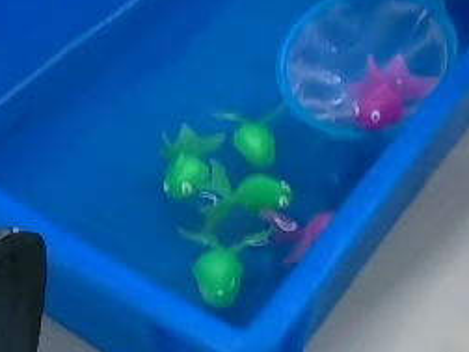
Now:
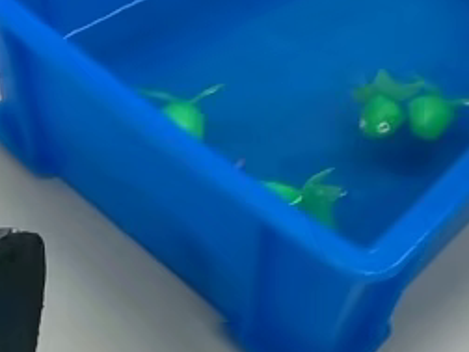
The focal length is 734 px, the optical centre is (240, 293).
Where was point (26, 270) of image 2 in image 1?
on the gripper
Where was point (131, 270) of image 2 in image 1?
[46, 349]
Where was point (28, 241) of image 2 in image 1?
on the gripper
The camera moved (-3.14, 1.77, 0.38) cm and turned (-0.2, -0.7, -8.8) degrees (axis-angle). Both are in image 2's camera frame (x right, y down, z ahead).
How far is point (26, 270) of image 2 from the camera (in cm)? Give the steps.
In image 1: it moves with the camera, so can't triangulate
Depth by eye ≈ 9.4 cm
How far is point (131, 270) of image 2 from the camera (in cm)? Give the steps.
In image 1: (46, 349)
Lens distortion: small
With the camera's turn undone = (46, 349) rotated by (0.2, 0.7, 8.8) degrees = (50, 317)
Disparity in x = 50 − 131 = -81 px
Pixels from centre = 50 − 240 = -190 px
Depth = (focal length × move right − pixels from centre × move ahead) / disparity = (734 × (-3.14) − (-190) × 0.38) / (-81) = (-2304.76 − (-72.2)) / (-81) = -2232.56 / (-81) = 27.6 cm
